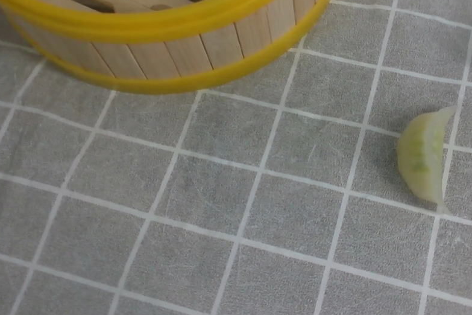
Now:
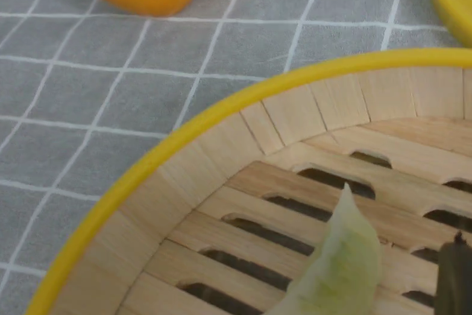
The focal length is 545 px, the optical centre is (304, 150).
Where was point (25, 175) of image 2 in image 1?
out of view
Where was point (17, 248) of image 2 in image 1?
out of view
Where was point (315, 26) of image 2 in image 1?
out of view
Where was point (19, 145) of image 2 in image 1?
out of view
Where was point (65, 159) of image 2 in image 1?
out of view
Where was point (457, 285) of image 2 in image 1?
on the gripper
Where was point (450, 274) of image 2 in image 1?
on the gripper
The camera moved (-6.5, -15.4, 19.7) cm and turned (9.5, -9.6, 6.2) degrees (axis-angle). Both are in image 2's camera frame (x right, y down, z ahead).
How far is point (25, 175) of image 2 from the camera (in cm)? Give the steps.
Same point in image 1: out of view, so can't triangulate
Estimated depth ≈ 29.3 cm
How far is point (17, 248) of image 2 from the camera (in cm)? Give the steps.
Same point in image 1: out of view, so can't triangulate
Estimated depth ≈ 26.8 cm
